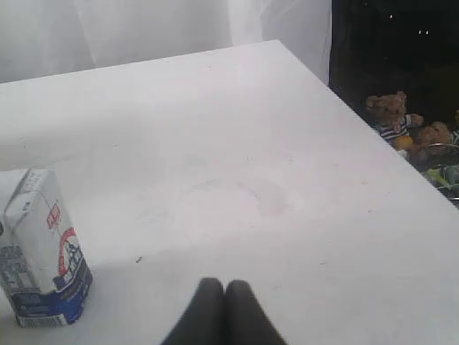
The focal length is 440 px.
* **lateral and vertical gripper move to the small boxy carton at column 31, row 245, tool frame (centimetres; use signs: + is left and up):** (11.4, -4.9)
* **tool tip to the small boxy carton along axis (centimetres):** 13.7
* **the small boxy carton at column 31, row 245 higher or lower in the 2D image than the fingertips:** higher
